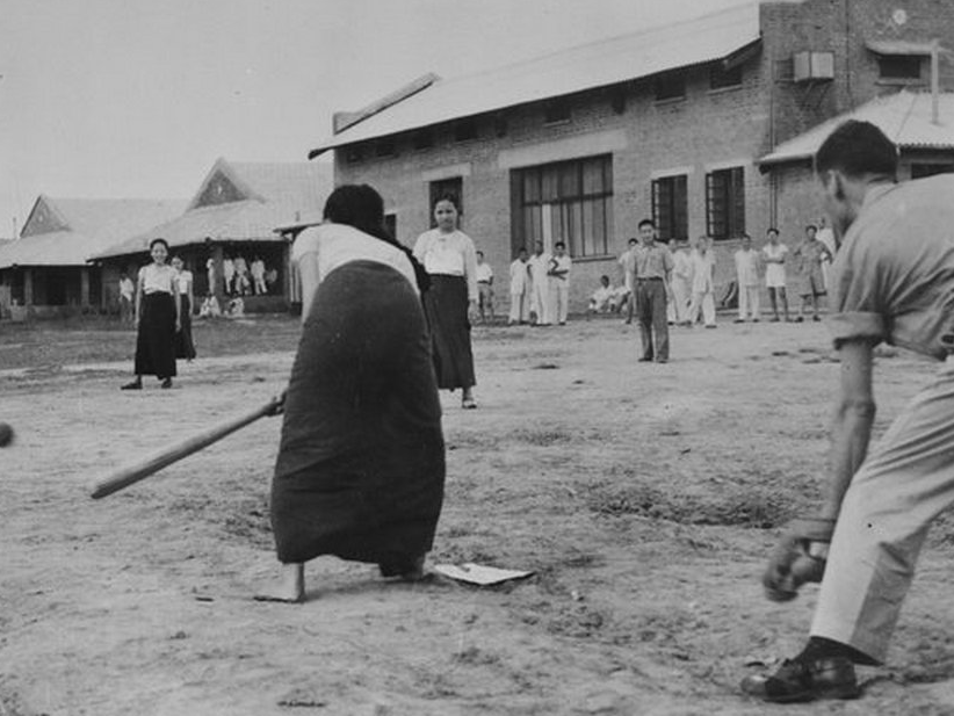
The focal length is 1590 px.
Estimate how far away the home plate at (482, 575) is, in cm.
599.6
